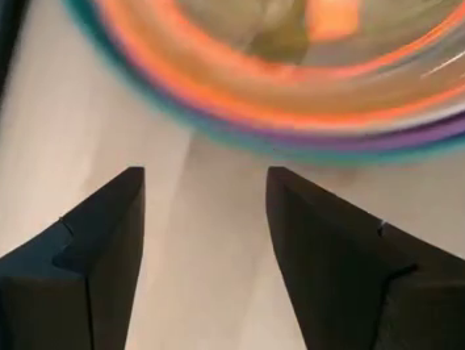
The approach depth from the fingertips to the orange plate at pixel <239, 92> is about 0.049 m.
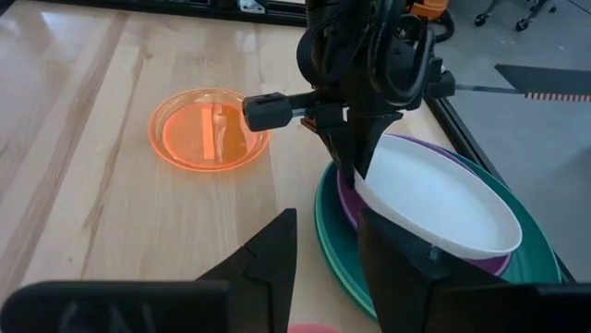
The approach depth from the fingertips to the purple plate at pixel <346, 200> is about 0.175 m.
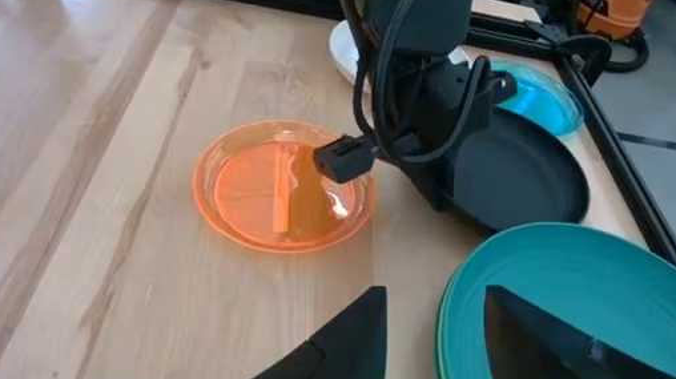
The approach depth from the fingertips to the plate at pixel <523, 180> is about 0.357 m.
